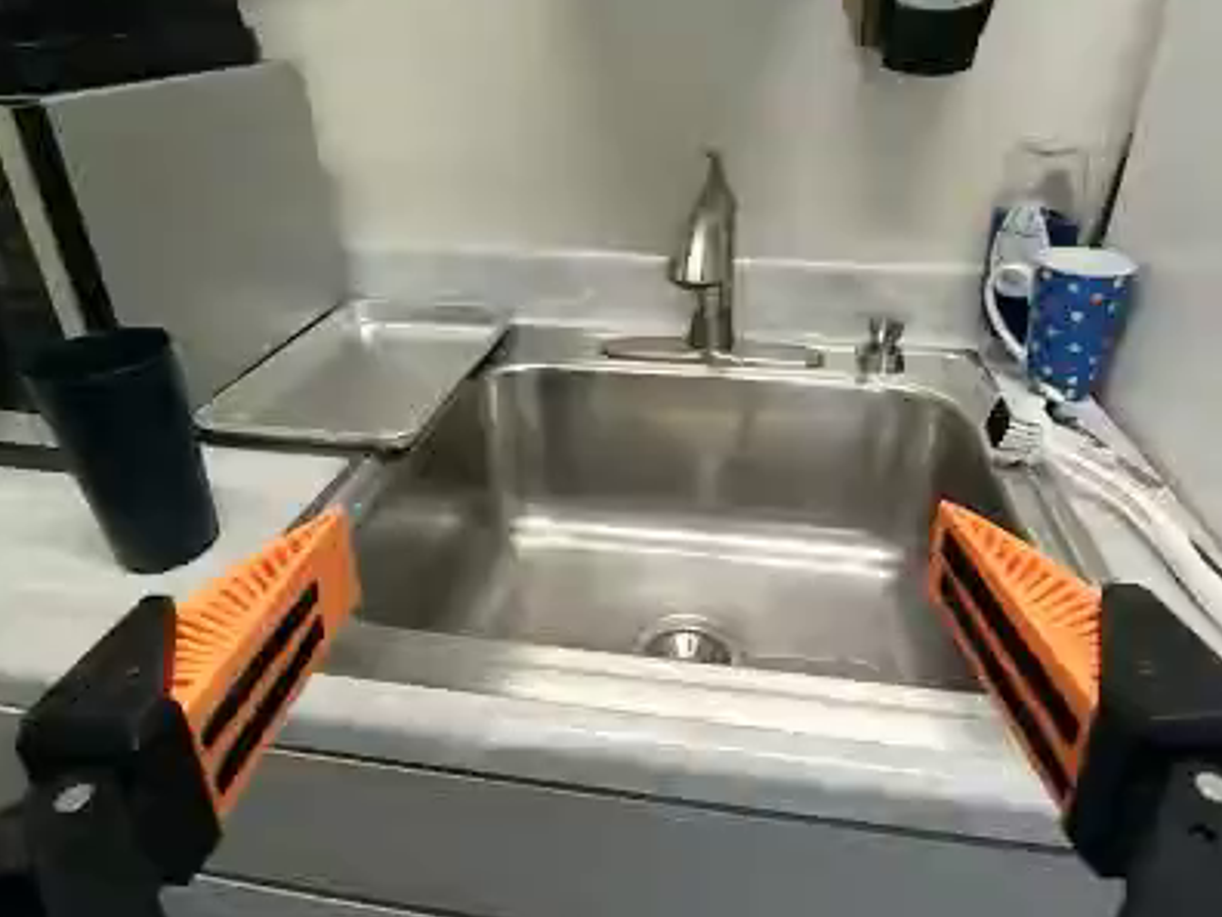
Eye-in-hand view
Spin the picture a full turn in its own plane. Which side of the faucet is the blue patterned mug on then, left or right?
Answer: Right
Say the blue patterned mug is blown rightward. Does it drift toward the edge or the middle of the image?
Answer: The edge
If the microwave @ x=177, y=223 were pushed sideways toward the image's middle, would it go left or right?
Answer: Right
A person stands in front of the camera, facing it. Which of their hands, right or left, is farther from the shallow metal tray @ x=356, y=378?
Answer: Left
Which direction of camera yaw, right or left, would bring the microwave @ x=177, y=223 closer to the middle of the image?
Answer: Left
